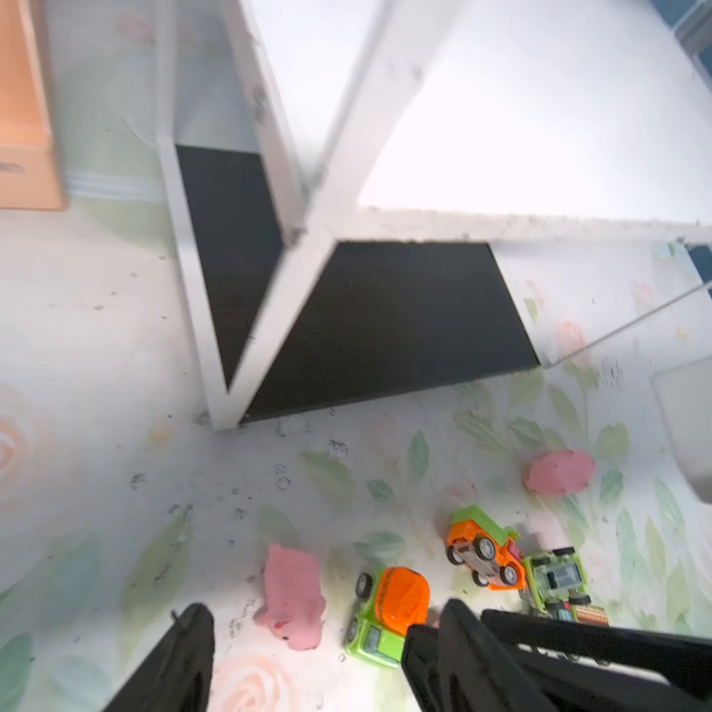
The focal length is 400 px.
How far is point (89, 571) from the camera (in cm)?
19.2
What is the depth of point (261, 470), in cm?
23.7
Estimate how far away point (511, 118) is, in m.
0.13
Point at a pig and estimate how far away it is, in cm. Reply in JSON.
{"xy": [288, 616], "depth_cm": 19.2}
